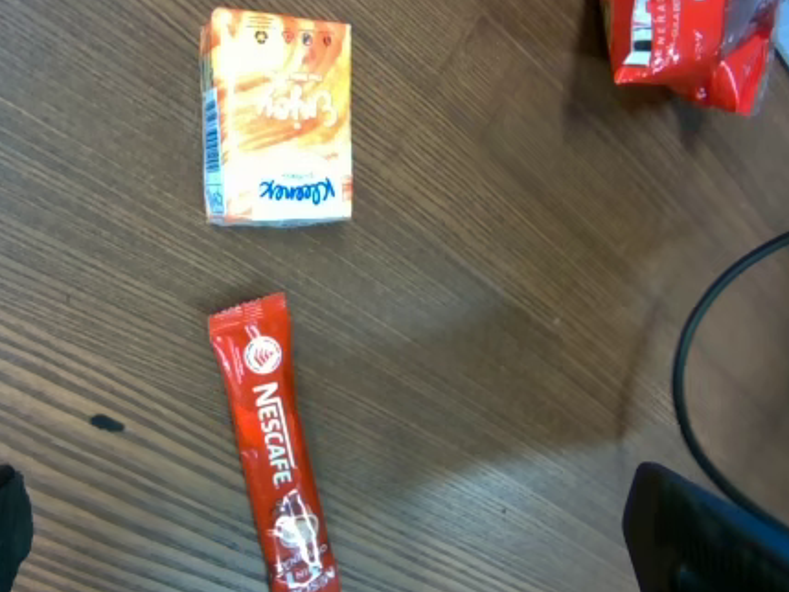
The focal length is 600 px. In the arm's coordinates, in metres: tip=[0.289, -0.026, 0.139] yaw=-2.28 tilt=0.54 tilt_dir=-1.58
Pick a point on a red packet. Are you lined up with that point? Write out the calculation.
Red packet: at (247, 328)
Going straight down, the gripper lands at: (160, 329)
Gap right in the picture ≈ 0.032 m
Gap up in the picture ≈ 0.000 m
Picture right, in the arm's axes = (cos(yaw), sin(yaw)) = (cos(-2.28), sin(-2.28)) = (-0.651, -0.759)
Picture up, in the arm's axes = (-sin(yaw), cos(yaw)) = (0.759, -0.651)
Move = gap right · picture right + gap up · picture up = 0.032 · (-0.651, -0.759) + 0.000 · (0.759, -0.651) = (-0.021, -0.024) m
New position = tip + move = (0.289, -0.026) + (-0.021, -0.024) = (0.268, -0.050) m
Length of the move = √((-0.021)² + (-0.024)²) = 0.032 m
Lined up (within 0.02 m)? 0.032 ≥ 0.02, so no
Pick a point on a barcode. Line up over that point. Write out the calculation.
Barcode: at (214, 199)
Going straight down, the gripper lands at: (160, 329)
Gap right in the picture ≈ 0.018 m
Gap up in the picture ≈ 0.050 m
Picture right, in the arm's axes = (cos(yaw), sin(yaw)) = (cos(-2.28), sin(-2.28)) = (-0.651, -0.759)
Picture up, in the arm's axes = (-sin(yaw), cos(yaw)) = (0.759, -0.651)
Move = gap right · picture right + gap up · picture up = 0.018 · (-0.651, -0.759) + 0.050 · (0.759, -0.651) = (0.026, -0.046) m
New position = tip + move = (0.289, -0.026) + (0.026, -0.046) = (0.315, -0.072) m
Length of the move = √(0.026² + (-0.046)²) = 0.053 m
Lined up before moving (within 0.02 m)? 0.053 ≥ 0.02, so no
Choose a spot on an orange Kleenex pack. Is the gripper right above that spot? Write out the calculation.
Orange Kleenex pack: at (276, 57)
Going straight down, the gripper lands at: (160, 329)
Gap right in the picture ≈ 0.038 m
Gap up in the picture ≈ 0.100 m
Picture right, in the arm's axes = (cos(yaw), sin(yaw)) = (cos(-2.28), sin(-2.28)) = (-0.651, -0.759)
Picture up, in the arm's axes = (-sin(yaw), cos(yaw)) = (0.759, -0.651)
Move = gap right · picture right + gap up · picture up = 0.038 · (-0.651, -0.759) + 0.100 · (0.759, -0.651) = (0.051, -0.094) m
New position = tip + move = (0.289, -0.026) + (0.051, -0.094) = (0.340, -0.120) m
Length of the move = √(0.051² + (-0.094)²) = 0.107 m
Lined up (within 0.02 m)? 0.107 ≥ 0.02, so no
